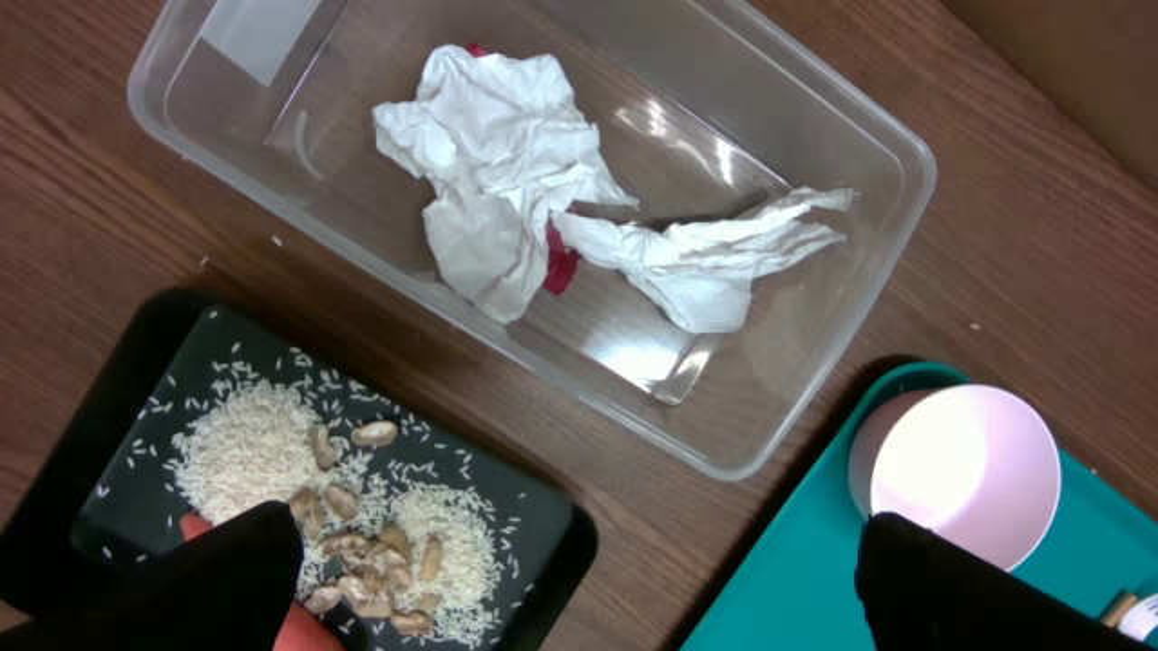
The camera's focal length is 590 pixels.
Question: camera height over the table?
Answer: 14 inches

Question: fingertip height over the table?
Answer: 10 inches

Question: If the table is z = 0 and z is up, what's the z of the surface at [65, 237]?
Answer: 0 inches

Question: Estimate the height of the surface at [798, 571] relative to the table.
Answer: 0 inches

